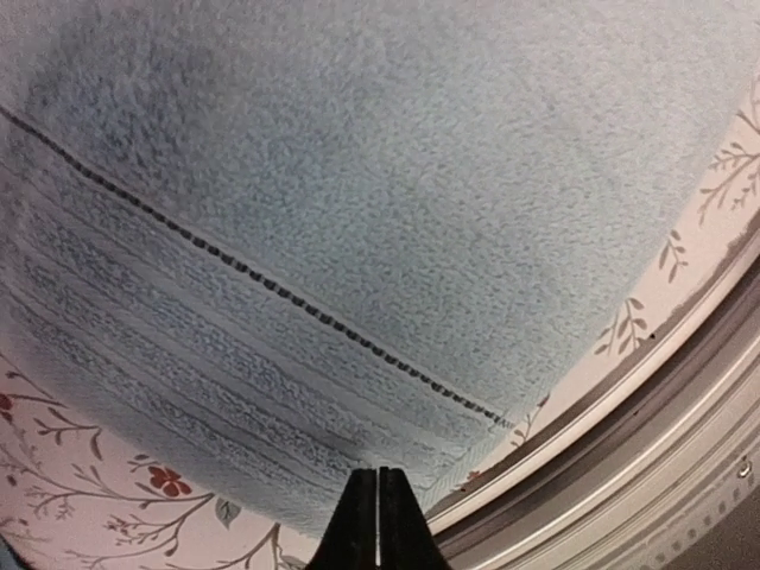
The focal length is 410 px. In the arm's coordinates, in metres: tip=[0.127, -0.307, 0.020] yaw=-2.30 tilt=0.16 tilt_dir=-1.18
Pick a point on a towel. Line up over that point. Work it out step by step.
Towel: pixel (317, 236)
Where the gripper would land: (374, 448)
Error right in the image: about -0.011 m
Error up in the image: about 0.061 m
Image right, in the arm's axes = (cos(yaw), sin(yaw)) = (cos(-2.30), sin(-2.30)) = (-0.666, -0.746)
Image up, in the arm's axes = (-sin(yaw), cos(yaw)) = (0.746, -0.666)
Move = error right * image right + error up * image up = -0.011 * (-0.666, -0.746) + 0.061 * (0.746, -0.666) = (0.053, -0.032) m
Goal = tip + move = (0.127, -0.307) + (0.053, -0.032) = (0.180, -0.339) m
Distance to move = sqrt(0.053^2 + (-0.032)^2) = 0.062 m
Already lined up (within 0.02 m)? 0.062 >= 0.02, so no
